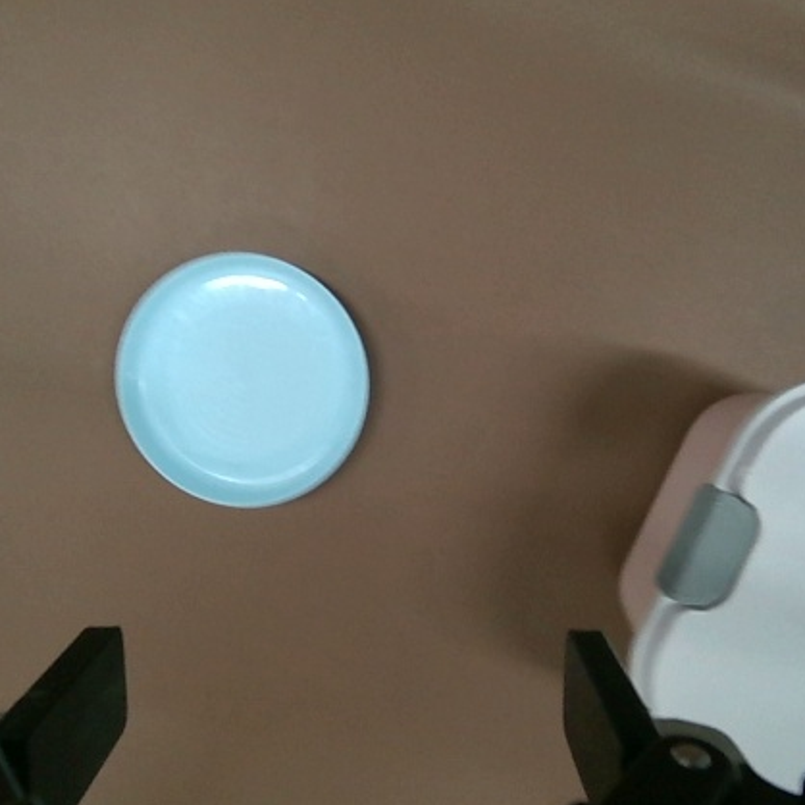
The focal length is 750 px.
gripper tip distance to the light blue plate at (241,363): 41.3 cm
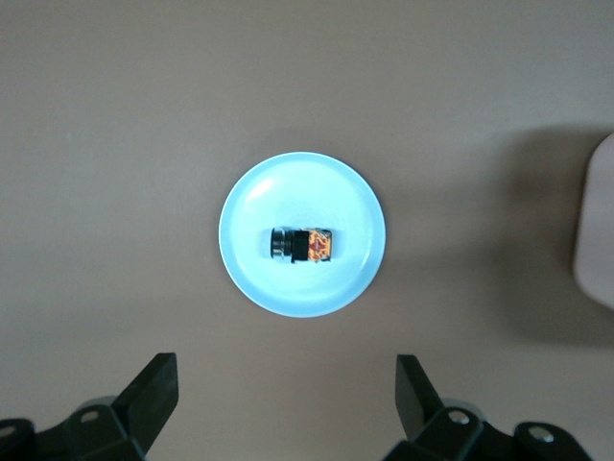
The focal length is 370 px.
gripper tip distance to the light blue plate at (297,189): 28.0 cm
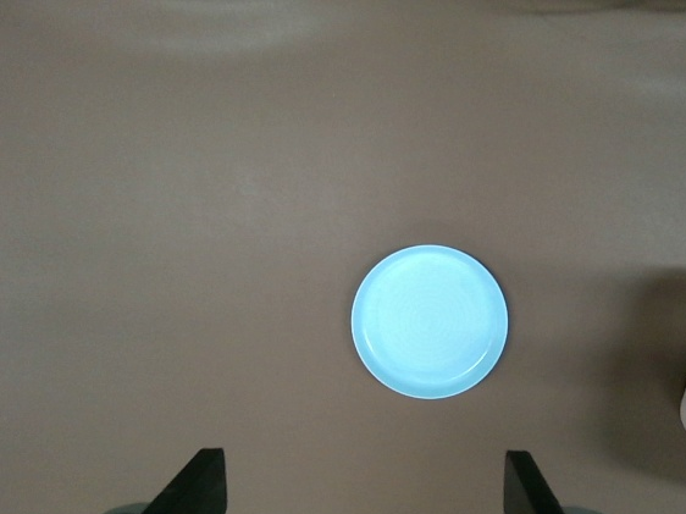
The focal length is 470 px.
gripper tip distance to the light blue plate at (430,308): 41.7 cm
